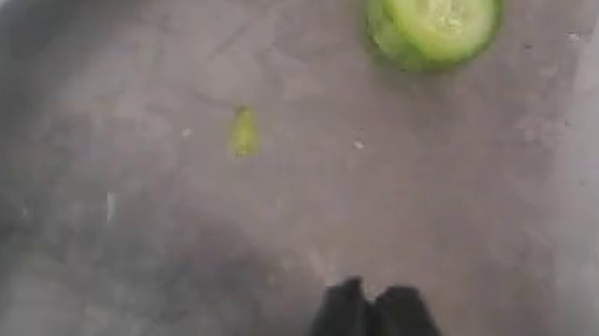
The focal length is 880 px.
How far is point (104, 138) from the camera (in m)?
0.162
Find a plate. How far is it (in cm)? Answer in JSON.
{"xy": [27, 86], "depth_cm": 15.6}
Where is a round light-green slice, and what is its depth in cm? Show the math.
Pixel: (435, 0)
Opposite edges: (367, 2), (501, 2)
Apparent span = 501 - 367 = 134 px
Physical span ≈ 2.7 cm
Depth = focal length × physical span / apparent span = 880 × 2.7 / 134 = 17.7 cm
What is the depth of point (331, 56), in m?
0.176
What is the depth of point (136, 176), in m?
0.163
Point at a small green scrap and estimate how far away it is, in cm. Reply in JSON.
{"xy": [244, 131], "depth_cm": 16.9}
